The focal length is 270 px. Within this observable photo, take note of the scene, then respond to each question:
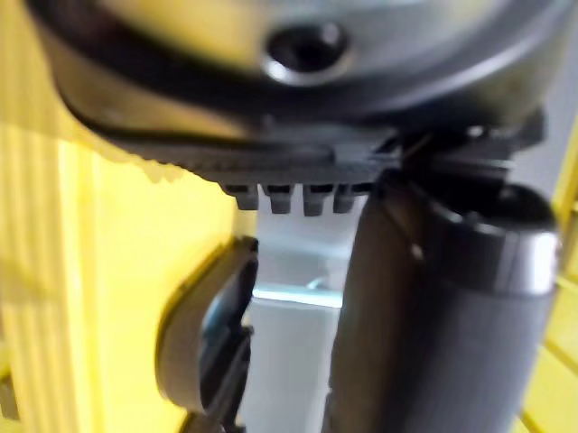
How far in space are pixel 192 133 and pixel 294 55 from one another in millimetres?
24

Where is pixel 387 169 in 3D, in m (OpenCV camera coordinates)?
(0.020, -0.015, 0.063)

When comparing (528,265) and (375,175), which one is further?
(375,175)

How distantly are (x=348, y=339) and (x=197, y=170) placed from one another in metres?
0.060

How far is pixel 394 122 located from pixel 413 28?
0.044 ft

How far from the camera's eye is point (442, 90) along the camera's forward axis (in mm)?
43

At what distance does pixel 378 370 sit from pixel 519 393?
0.025 meters

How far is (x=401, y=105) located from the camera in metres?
0.044

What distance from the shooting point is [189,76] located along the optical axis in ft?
0.137

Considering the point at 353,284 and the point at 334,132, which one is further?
the point at 353,284

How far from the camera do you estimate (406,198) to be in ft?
0.179

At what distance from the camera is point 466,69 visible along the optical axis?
0.133 ft

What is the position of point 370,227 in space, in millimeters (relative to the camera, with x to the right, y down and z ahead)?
(17, -1, 64)

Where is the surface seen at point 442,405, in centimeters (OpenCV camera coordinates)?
(2.6, 3.2, 5.0)

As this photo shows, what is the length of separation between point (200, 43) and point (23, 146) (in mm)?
133

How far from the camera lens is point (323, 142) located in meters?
0.053

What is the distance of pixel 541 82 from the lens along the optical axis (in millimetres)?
46

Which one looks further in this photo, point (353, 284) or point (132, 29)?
point (353, 284)

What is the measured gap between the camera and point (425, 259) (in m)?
0.049

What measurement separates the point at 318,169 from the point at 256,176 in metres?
0.020

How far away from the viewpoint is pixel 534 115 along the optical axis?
5.2cm
